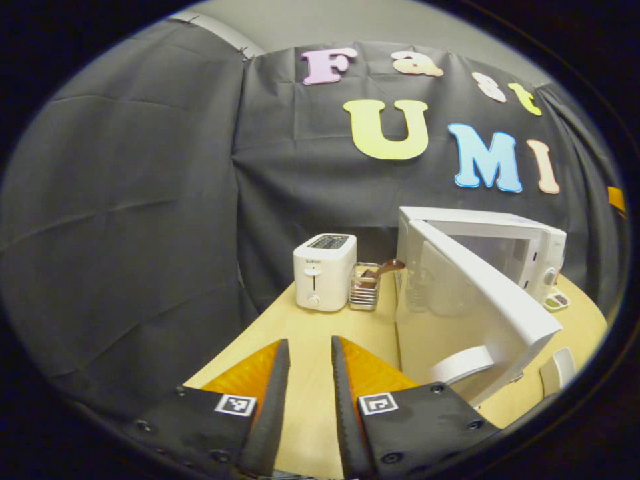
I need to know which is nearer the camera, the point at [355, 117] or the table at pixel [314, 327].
the table at pixel [314, 327]
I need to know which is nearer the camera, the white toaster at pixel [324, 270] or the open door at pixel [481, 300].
the open door
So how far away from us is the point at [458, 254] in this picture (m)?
0.194 m
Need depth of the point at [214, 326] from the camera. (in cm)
71.0 cm
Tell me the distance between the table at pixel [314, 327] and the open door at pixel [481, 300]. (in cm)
41.5 cm
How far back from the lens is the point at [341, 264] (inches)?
19.7 in
